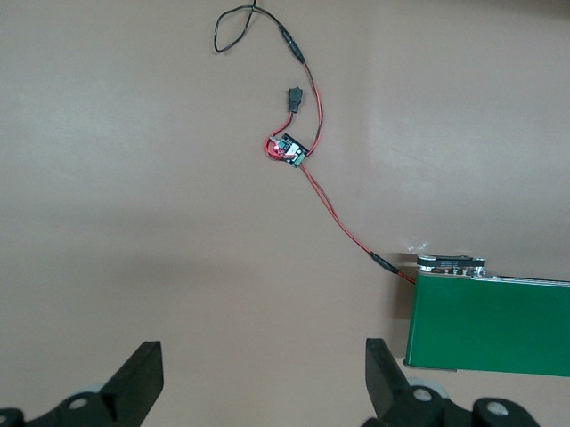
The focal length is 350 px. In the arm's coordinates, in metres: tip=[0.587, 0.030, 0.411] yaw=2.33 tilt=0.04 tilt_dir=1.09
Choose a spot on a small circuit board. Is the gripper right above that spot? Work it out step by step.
Small circuit board: at (291, 150)
Where the gripper would land: (278, 222)
Offset right in the picture ≈ 0.024 m
Offset up in the picture ≈ 0.118 m
Picture right, in the arm's axes = (cos(yaw), sin(yaw)) = (cos(2.33), sin(2.33)) = (-0.688, 0.725)
Picture up, in the arm's axes = (-sin(yaw), cos(yaw)) = (-0.725, -0.688)
Move = offset right × picture right + offset up × picture up = 0.024 × (-0.688, 0.725) + 0.118 × (-0.725, -0.688) = (-0.102, -0.064) m
Target = tip + move = (0.587, 0.030) + (-0.102, -0.064) = (0.485, -0.034) m
Distance to move = √((-0.102)² + (-0.064)²) = 0.120 m
Lined up (within 0.02 m)? 0.120 ≥ 0.02, so no
